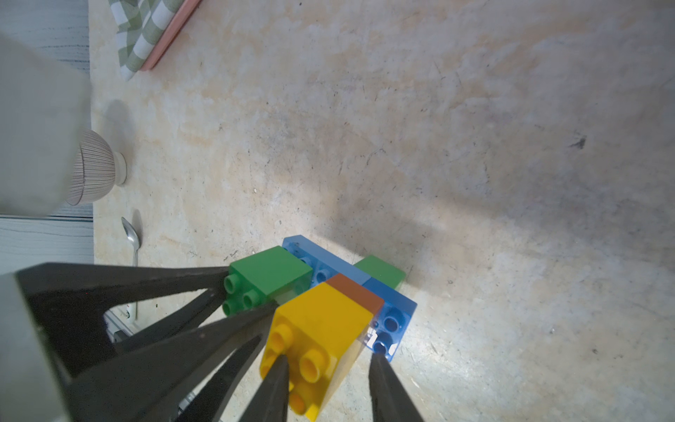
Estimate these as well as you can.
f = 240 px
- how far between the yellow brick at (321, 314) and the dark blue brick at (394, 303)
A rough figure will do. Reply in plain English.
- The actual distance between the yellow brick at (321, 314) and the dark blue brick at (394, 303) is close to 5cm.
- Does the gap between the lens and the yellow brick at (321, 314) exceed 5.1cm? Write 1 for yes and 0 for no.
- 1
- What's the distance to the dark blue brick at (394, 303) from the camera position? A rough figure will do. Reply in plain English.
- From the look of it, the dark blue brick at (394, 303) is 13cm from the camera.
